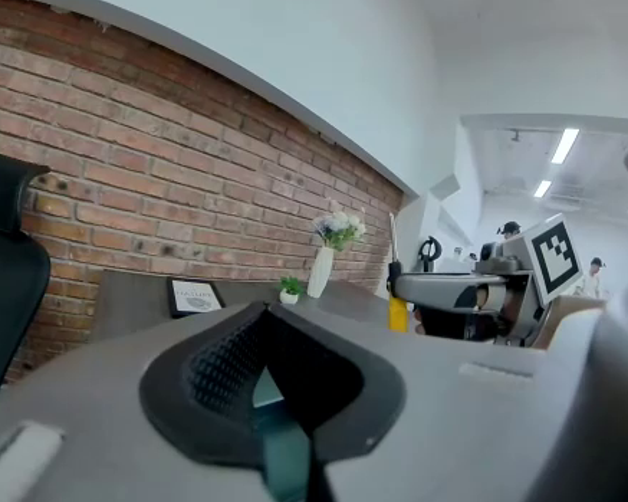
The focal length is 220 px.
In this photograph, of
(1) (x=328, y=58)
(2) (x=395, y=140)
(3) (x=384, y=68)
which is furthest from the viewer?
(2) (x=395, y=140)

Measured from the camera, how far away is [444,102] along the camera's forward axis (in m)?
1.444

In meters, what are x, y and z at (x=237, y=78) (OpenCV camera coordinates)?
(-0.207, -0.503, 0.477)

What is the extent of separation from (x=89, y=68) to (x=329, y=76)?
2.561ft

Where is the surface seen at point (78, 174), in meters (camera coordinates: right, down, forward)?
(-0.588, -0.161, 0.323)

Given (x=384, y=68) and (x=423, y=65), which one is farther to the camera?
(x=423, y=65)

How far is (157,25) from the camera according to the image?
23.8 centimetres

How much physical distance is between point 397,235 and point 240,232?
126.7 cm

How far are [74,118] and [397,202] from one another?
1.802 meters

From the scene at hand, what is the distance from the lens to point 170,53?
0.358 meters

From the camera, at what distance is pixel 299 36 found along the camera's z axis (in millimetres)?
498

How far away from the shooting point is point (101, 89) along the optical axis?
0.918 feet

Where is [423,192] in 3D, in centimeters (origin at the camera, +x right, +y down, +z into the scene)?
(82.6, -40.4, 154.8)

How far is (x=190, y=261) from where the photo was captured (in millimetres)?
637

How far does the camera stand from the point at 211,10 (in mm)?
297

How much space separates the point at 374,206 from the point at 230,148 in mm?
992

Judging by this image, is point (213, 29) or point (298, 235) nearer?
point (213, 29)

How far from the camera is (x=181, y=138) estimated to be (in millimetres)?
488

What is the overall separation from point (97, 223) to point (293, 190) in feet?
2.298

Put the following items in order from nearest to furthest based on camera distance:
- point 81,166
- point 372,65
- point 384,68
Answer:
point 81,166 < point 372,65 < point 384,68

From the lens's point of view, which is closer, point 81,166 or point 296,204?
point 81,166

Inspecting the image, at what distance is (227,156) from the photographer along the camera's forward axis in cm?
60.9

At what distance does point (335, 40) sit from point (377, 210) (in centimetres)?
99.7
